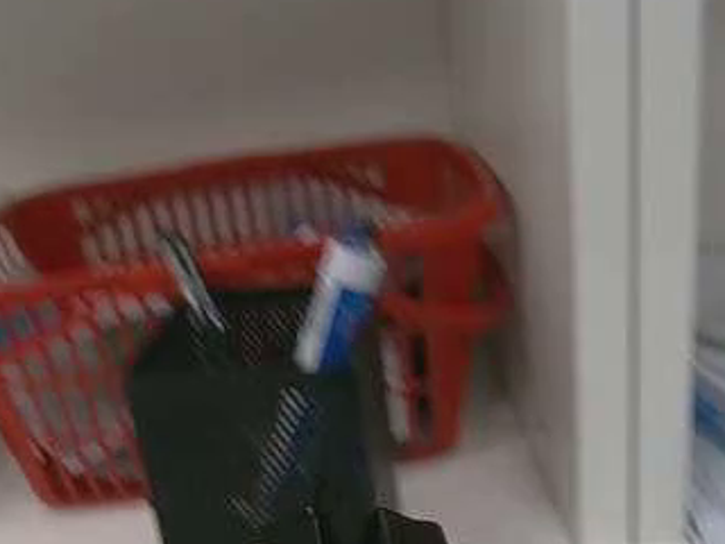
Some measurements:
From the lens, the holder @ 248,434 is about 26 cm away.
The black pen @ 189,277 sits 31 cm from the camera.
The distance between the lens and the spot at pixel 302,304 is 31 cm.
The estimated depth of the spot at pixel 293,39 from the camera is 48 cm.
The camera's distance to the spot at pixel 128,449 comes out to 37 cm.
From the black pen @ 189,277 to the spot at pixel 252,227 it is 20 cm.
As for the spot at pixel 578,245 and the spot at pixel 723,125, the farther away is the spot at pixel 723,125.
